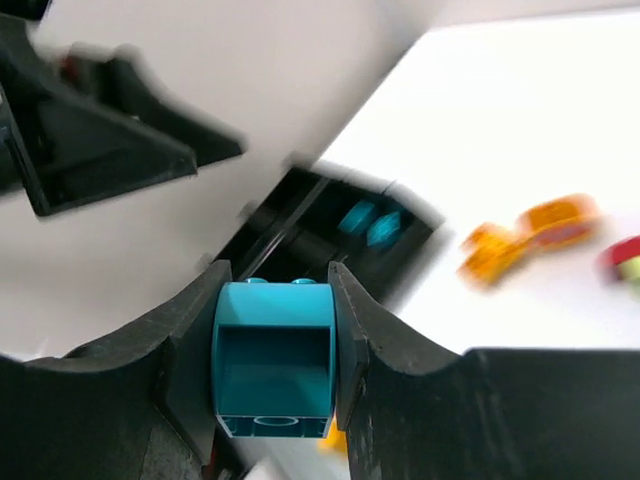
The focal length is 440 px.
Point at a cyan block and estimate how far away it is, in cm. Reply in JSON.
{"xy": [275, 328], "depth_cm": 11.1}
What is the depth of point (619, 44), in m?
0.567
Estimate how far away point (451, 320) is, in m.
0.481
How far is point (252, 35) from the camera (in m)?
0.783
